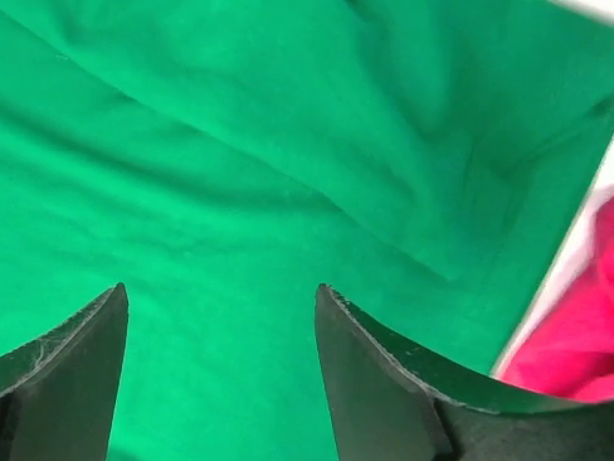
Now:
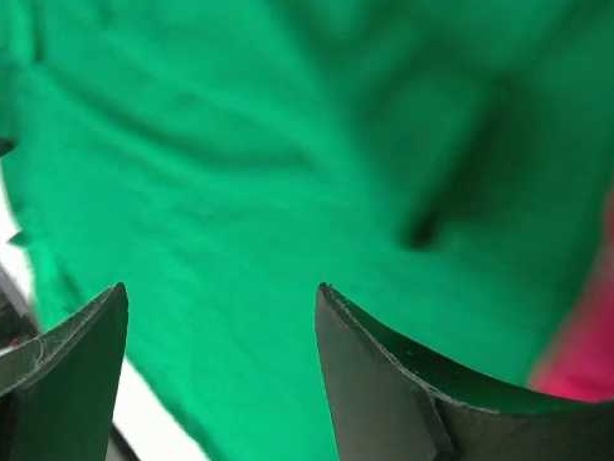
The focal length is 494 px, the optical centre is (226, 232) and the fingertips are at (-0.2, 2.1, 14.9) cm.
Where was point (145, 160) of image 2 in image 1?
[85, 185]
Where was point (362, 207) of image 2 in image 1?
[387, 244]
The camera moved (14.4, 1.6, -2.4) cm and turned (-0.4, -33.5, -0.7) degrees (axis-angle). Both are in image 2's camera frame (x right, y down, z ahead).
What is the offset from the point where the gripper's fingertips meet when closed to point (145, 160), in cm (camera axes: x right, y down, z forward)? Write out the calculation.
Match in image 1: (85, 185)
Lens distortion: small
With the camera's turn undone = (85, 185) rotated by (0.4, 33.5, 0.7) degrees = (383, 181)
Shift in x = 383 - 145 = 238 px
Pixels from centre = 383 - 226 = 157 px
Depth = (focal length × move right - pixels from centre × move ahead) / shift = (494 × 14.4 - 157 × (-2.4)) / 238 = (7113.6 - (-376.8)) / 238 = 7490.4 / 238 = 31.5 cm
Right of the camera = (x - centre x) × depth / focal length = (145 - 226) × 31.5 / 494 = -5.2 cm
Down from the camera = (y - centre y) × depth / focal length = (160 - 232) × 31.5 / 494 = -4.6 cm
From the fingertips = (right, down, depth) - fingertips = (-5.2, -4.6, 31.5) - (-0.2, 2.1, 14.9) = (-5.0, -6.7, 16.6) cm
Between the fingers? no
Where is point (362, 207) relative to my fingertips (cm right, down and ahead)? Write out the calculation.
Match in image 1: (387, 244)
Lens distortion: small
With the camera's turn undone = (387, 244) rotated by (0.4, 33.5, 0.7) degrees = (848, 251)
Shift in x = 848 - 362 = 486 px
Pixels from centre = 848 - 226 = 622 px
Depth = (focal length × move right - pixels from centre × move ahead) / shift = (494 × 14.4 - 622 × (-2.4)) / 486 = (7113.6 - (-1492.8)) / 486 = 8606.4 / 486 = 17.7 cm
Right of the camera = (x - centre x) × depth / focal length = (362 - 226) × 17.7 / 494 = 4.9 cm
Down from the camera = (y - centre y) × depth / focal length = (207 - 232) × 17.7 / 494 = -0.9 cm
From the fingertips = (right, down, depth) - fingertips = (4.9, -0.9, 17.7) - (-0.2, 2.1, 14.9) = (5.1, -3.0, 2.8) cm
Between the fingers? no
